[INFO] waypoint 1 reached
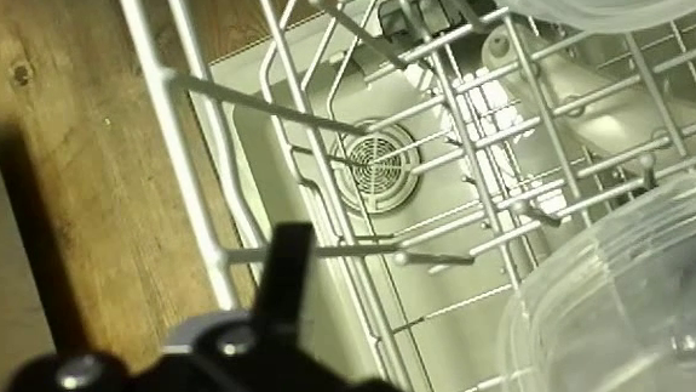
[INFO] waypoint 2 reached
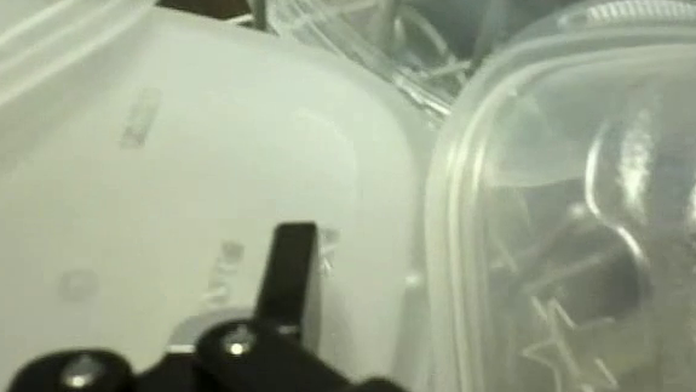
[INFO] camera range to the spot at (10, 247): 18.0 centimeters
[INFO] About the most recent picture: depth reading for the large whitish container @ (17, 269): 17.8 centimeters
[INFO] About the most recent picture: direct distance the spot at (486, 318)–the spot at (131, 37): 10.0 centimeters
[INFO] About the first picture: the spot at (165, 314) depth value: 103.8 centimeters
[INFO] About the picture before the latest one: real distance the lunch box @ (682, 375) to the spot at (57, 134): 92.4 centimeters
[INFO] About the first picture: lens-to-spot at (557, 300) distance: 29.7 centimeters
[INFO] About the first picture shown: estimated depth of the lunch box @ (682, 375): 28.9 centimeters
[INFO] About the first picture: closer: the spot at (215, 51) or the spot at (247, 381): The spot at (247, 381)
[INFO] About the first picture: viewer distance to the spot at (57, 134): 108.1 centimeters
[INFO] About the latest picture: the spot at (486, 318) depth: 17.7 centimeters
